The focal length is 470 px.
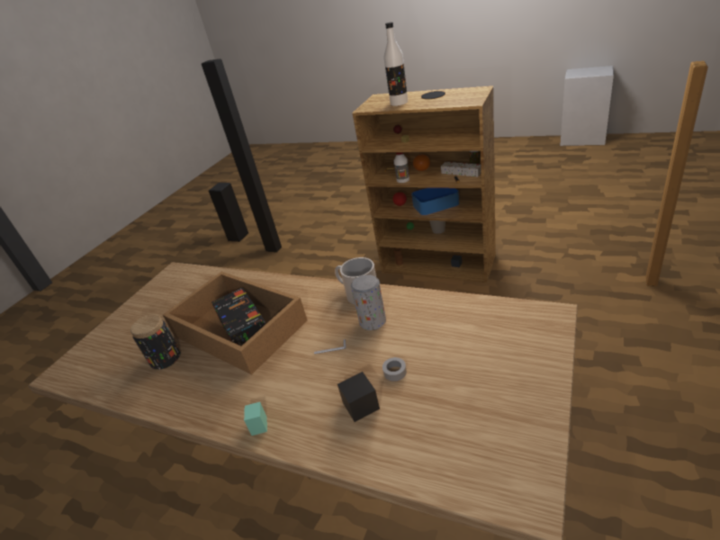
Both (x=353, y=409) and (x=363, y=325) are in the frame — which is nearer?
(x=353, y=409)

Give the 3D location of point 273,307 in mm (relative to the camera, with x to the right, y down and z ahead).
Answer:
(-228, 98, 1226)

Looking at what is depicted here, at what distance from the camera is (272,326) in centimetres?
108.1

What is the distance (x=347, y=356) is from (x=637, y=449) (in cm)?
100.9

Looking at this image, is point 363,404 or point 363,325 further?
point 363,325

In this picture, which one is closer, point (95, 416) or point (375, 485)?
point (375, 485)

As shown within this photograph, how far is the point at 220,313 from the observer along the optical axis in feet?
3.79

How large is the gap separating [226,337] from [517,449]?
728 mm

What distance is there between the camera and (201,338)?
3.668 feet

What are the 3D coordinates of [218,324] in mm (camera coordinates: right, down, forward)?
(-373, 143, 1229)

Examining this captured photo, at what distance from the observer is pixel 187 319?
48.62 inches

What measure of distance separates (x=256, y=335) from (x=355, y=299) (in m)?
0.23

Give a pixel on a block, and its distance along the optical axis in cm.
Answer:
(256,418), 89.8 cm

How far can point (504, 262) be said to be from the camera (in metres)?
2.30

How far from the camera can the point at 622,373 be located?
65.16 inches

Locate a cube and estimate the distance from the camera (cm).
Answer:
(358, 396), 88.2 cm

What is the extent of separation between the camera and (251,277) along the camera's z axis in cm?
139.2

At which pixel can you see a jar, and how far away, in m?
(155, 341), 1.078 m

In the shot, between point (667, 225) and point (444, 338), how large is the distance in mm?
1304

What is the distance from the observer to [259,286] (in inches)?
47.64
